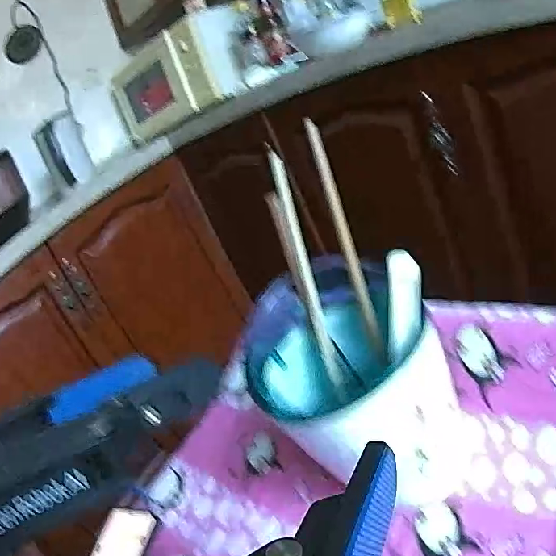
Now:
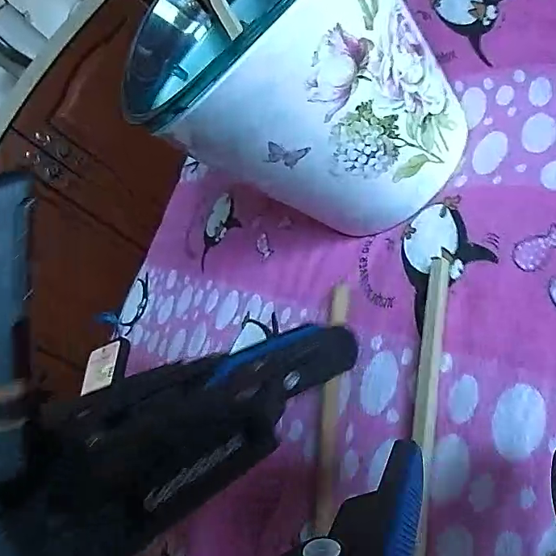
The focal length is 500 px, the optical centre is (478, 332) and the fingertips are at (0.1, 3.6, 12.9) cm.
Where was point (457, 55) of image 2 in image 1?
[468, 393]
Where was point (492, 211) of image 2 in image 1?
[481, 518]
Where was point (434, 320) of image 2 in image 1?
out of view
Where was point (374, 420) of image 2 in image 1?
out of view
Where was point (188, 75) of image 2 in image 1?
[293, 379]
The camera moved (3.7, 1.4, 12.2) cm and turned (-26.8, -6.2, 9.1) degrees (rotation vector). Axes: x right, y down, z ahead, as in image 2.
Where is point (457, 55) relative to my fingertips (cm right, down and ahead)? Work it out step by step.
Match in image 1: (468, 393)
Lens distortion: too large to triangulate
Estimated depth ≈ 22.5 cm
Right of the camera ≈ -1.1 cm
Down from the camera ≈ -14.0 cm
From the fingertips = (right, down, depth) − fingertips = (-1.1, -14.0, 22.5) − (0.1, 3.6, 12.9) = (-1.2, -17.6, 9.6) cm
Would closing now pinch that exact spot? no
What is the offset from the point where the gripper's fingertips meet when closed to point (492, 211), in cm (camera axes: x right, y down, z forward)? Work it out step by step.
Match in image 1: (481, 518)
Lens distortion: too large to triangulate
Estimated depth ≈ 19.3 cm
Right of the camera = (x − centre x) × depth ÷ focal length = (492 − 478) × 19.3 ÷ 500 = 0.5 cm
Down from the camera = (y − centre y) × depth ÷ focal length = (211 − 332) × 19.3 ÷ 500 = -4.7 cm
From the fingertips = (right, down, depth) − fingertips = (0.5, -4.7, 19.3) − (0.1, 3.6, 12.9) = (0.4, -8.3, 6.4) cm
Would closing now pinch that exact spot? no
